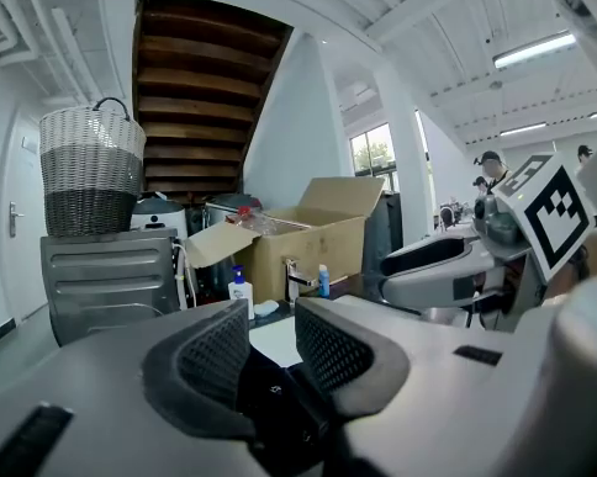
Please compute the straight-line distance between point (362, 208) and point (252, 167).
(A) 3 feet
(B) 5 feet
-> B
Please compute the straight-line distance between point (321, 132) and point (349, 157). A rough figure will do.
-> 1 foot
Please compute the straight-line distance between point (338, 171) and point (189, 185).
(A) 11 feet
(B) 6 feet
(C) 4 feet
-> B
